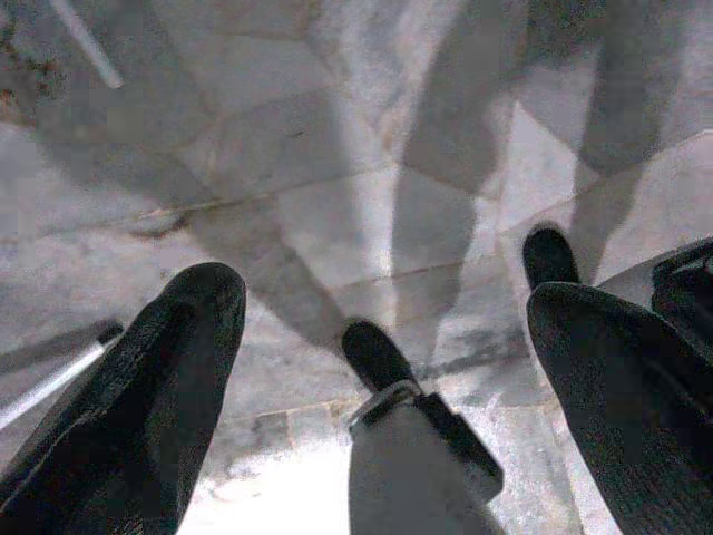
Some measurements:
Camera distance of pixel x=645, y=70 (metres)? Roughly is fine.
Approx. 0.64 m.
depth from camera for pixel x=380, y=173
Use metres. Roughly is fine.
Approx. 0.63 m.
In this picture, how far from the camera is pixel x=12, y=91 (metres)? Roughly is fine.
Approx. 0.62 m.
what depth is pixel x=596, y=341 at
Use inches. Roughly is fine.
Approx. 3 in.
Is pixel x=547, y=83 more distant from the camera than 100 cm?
No.
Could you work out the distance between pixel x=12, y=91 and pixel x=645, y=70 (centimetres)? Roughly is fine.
Approx. 89 cm.
